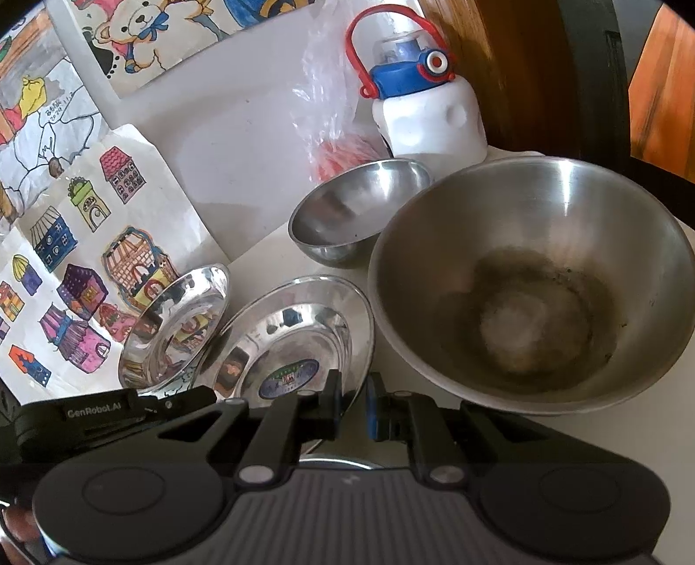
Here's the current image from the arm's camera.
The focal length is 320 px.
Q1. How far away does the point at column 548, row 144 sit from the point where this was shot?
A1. 0.374 m

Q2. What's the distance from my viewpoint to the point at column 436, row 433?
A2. 0.070 m

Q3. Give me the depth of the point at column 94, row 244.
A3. 0.294 m

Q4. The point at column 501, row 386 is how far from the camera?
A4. 0.157 m

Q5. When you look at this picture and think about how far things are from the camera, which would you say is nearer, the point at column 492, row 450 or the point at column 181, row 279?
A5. the point at column 492, row 450

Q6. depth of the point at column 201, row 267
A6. 0.337 m

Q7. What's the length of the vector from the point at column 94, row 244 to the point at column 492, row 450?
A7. 0.412 m

